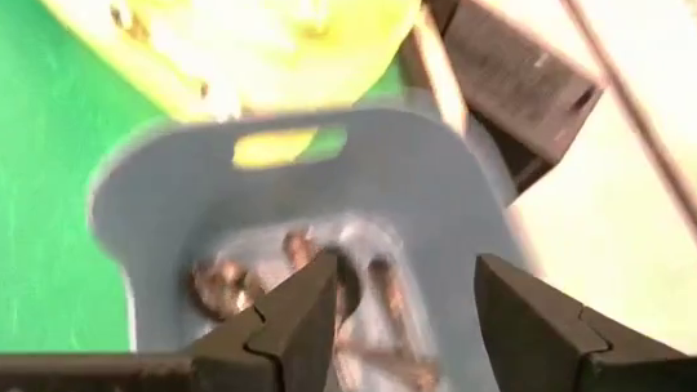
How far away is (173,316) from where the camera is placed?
250 millimetres

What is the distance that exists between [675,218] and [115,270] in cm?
166.1

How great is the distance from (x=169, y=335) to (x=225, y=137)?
11.9 centimetres

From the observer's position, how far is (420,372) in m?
0.265

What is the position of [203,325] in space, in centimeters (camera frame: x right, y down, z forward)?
(-9.1, 8.1, 26.4)

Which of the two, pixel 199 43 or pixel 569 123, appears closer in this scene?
pixel 199 43

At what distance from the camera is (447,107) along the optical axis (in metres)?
0.361

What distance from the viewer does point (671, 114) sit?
5.219ft

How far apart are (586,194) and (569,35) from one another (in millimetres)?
756

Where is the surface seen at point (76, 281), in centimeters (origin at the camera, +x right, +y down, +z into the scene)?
(-17.3, 5.5, 27.0)

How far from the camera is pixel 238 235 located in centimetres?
28.8

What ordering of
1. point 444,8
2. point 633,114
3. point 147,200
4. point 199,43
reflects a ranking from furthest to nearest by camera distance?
point 633,114 > point 444,8 > point 199,43 > point 147,200

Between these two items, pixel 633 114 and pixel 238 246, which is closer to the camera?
pixel 238 246

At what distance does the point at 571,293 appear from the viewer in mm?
1185

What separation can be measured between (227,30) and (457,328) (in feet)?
1.003

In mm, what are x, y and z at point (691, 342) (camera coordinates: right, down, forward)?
(1000, 427, 1173)

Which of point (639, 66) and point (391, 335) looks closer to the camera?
point (391, 335)

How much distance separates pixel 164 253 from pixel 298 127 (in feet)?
0.346

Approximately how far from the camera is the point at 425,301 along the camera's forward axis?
0.911ft

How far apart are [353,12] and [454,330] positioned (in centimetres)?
27.9

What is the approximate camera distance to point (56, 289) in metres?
0.267

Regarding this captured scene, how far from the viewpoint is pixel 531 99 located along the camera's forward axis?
757mm

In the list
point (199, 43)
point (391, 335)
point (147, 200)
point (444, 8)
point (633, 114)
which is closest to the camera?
point (147, 200)
